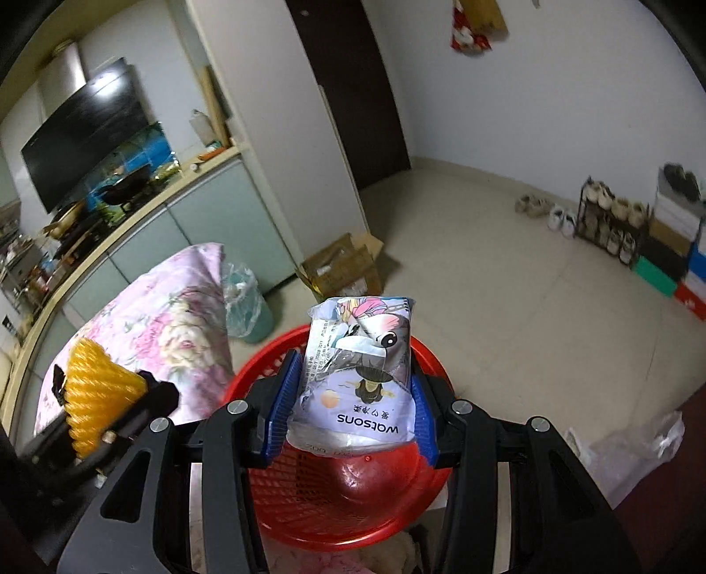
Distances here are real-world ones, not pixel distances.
(1) Based on this photo, what's the distance between the spot at <469, 416> and the spot at <167, 238>? No need to be exact. Write numbers in words.
Solution: One hundred twenty-four centimetres
(2) From where this photo was taken, how far away is the spot at <469, 416>? No need to be exact. Write numbers in words.
Solution: Seven centimetres
(3) Which of these is closer to the viewer: the spot at <122, 311> or the spot at <249, 243>?
Solution: The spot at <122, 311>
(4) Camera distance of the spot at <488, 263>? No need to be exact. Write numbers in words.
Solution: One hundred thirteen centimetres
(5) Which is the closer of the two, the spot at <404, 228> or the spot at <167, 238>?
Solution: The spot at <167, 238>
(6) Estimate the distance from the camera to the spot at <425, 271>. No need to be exact. Write numbers in words.
Solution: One hundred twenty-two centimetres
